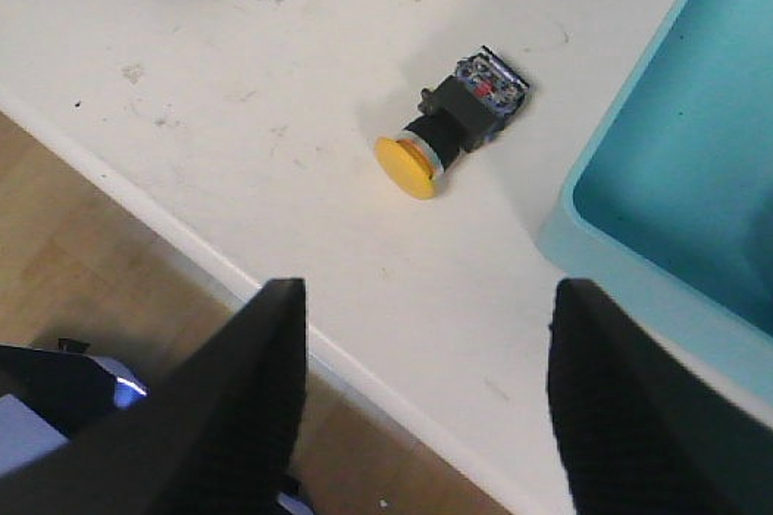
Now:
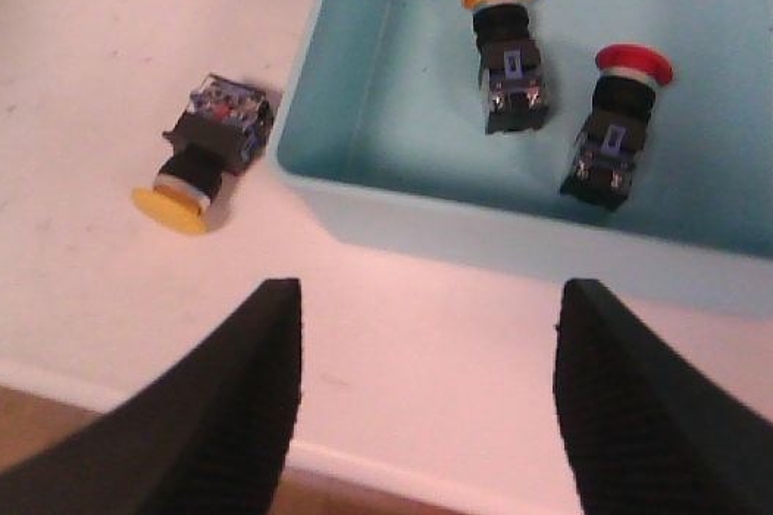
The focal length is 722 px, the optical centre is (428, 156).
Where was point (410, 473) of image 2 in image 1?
[542, 501]
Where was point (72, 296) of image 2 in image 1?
[288, 207]
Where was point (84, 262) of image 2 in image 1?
[306, 179]
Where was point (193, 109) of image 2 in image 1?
[458, 76]
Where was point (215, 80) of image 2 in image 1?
[486, 53]
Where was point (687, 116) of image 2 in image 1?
out of view
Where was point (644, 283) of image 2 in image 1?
out of view
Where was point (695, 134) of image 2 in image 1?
out of view
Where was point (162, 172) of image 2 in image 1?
[409, 128]
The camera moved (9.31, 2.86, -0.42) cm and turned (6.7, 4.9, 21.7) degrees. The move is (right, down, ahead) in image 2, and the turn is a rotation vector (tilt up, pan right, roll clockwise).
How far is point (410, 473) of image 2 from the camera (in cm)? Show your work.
Match in image 1: (542, 501)
Lens distortion: small
Corrected for the turn = (542, 501) rotated by (-6.7, -4.9, -21.7) degrees = (626, 542)
Disparity in x = 626 - 410 = 216 px
Pixels from centre = 626 - 428 = 198 px
Depth = (focal length * move right - pixels from centre * move ahead) / disparity = (722 * 9.31 - 198 * (-0.42)) / 216 = (6721.82 - (-83.16)) / 216 = 6804.98 / 216 = 31.5 cm
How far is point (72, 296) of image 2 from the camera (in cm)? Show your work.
Match in image 1: (288, 207)
Lens distortion: small
Corrected for the turn = (288, 207) rotated by (-6.7, -4.9, -21.7) degrees = (267, 355)
Disparity in x = 267 - 72 = 195 px
Pixels from centre = 267 - 428 = -161 px
Depth = (focal length * move right - pixels from centre * move ahead) / disparity = (722 * 9.31 - (-161) * (-0.42)) / 195 = (6721.82 - 67.62) / 195 = 6654.2 / 195 = 34.1 cm
